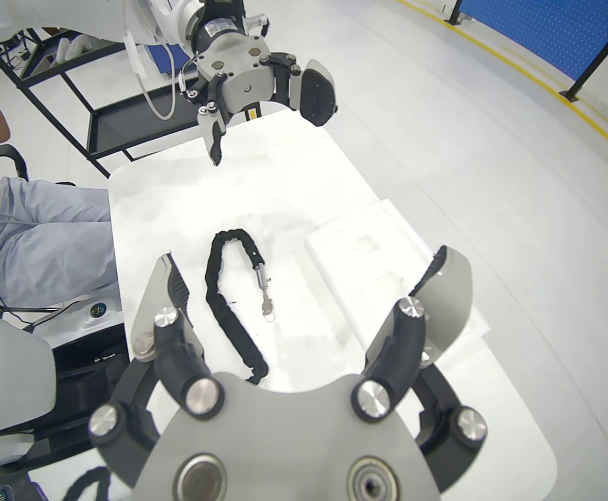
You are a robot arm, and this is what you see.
depth from camera for point (312, 428)
I need it in centimeters.
Answer: Approximately 5.2 cm.
Does the white foam tray @ (375, 256) appear closer to the camera than point (102, 164) in this picture? True or false?
Answer: true
Could you estimate how far the key @ (267, 308) is from the camera? I need it in centimeters.
Answer: It's roughly 43.1 cm from the lens.
Give me the range from the camera to point (364, 275). I need it in centimeters.
Answer: About 42.3 cm.
For point (375, 480) and point (216, 64), whose distance to the camera is larger?
Answer: Farther: point (216, 64)
From the camera's point of view, is point (80, 262) or point (159, 49) farther away?
Answer: Point (159, 49) is further.
